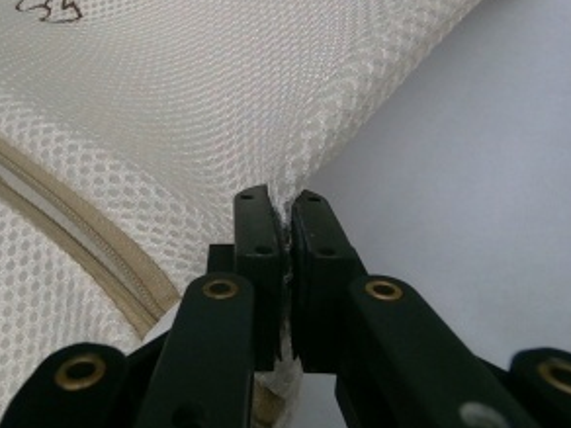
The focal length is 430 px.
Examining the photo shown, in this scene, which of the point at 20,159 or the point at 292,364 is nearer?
the point at 292,364

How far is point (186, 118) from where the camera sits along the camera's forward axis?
0.150 m

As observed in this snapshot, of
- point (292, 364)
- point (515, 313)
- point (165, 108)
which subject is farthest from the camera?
point (165, 108)

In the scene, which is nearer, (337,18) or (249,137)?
(249,137)

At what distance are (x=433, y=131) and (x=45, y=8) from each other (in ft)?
0.607

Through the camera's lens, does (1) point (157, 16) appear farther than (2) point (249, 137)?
Yes

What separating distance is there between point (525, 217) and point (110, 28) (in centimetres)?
18.2

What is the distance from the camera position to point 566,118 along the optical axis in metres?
0.167

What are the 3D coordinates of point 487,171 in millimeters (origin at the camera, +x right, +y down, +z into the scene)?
(70, -15, 157)

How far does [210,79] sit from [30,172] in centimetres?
7.8

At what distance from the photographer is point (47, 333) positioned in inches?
3.59

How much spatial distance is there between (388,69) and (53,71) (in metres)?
0.129

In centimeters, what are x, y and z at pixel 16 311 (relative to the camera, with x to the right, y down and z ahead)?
(-6.2, 2.3, 9.3)

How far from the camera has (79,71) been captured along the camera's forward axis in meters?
0.163

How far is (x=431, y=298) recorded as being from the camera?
0.445 feet

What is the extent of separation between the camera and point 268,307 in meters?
0.076

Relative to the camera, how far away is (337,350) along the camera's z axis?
0.077 m

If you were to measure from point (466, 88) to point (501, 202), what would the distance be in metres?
0.051

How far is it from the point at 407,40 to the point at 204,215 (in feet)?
0.233

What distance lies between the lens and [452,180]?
0.508 ft

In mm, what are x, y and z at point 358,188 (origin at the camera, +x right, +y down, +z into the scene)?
(25, -9, 154)

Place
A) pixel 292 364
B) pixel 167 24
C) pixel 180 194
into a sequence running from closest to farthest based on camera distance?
pixel 292 364
pixel 180 194
pixel 167 24

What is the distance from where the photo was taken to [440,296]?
13.6 cm
